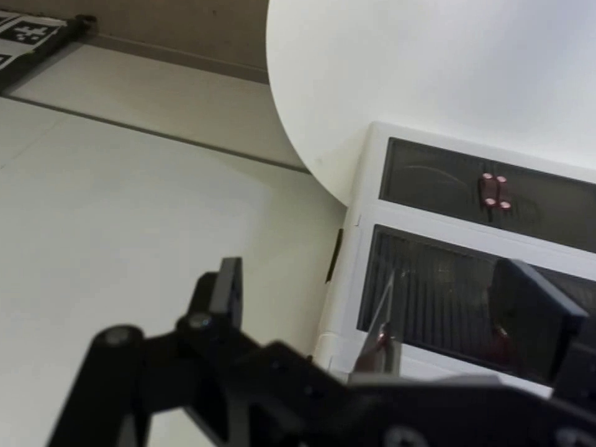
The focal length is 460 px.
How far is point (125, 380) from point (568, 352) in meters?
0.10

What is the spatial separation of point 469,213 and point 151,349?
738 millimetres

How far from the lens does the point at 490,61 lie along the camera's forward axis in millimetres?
828

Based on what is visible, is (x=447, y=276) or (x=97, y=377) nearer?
(x=97, y=377)

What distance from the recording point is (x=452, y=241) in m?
0.71

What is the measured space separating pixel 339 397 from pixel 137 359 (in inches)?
1.81

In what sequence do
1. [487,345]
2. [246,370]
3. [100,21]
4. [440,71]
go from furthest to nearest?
[100,21] > [440,71] > [487,345] > [246,370]

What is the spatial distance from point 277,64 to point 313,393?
924mm

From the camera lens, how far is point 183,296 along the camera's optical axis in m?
0.94

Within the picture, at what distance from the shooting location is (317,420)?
79 millimetres

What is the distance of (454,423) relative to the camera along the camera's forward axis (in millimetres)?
88

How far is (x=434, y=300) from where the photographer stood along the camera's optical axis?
2.090ft

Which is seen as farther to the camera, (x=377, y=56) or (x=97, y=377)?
(x=377, y=56)

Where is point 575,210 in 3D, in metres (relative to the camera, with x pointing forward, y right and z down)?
(0.802, 0.476, -0.023)

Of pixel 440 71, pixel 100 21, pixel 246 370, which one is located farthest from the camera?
pixel 100 21

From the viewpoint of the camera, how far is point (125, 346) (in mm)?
101

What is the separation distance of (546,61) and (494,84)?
0.09 meters

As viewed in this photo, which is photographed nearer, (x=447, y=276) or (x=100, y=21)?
(x=447, y=276)

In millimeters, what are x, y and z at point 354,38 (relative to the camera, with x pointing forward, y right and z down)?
(862, 105, -347)

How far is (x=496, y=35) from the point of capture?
0.80 m

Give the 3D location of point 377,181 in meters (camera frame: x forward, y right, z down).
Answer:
(0.807, 0.138, -0.074)

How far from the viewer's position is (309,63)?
914 mm

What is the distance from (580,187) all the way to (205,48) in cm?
143.0
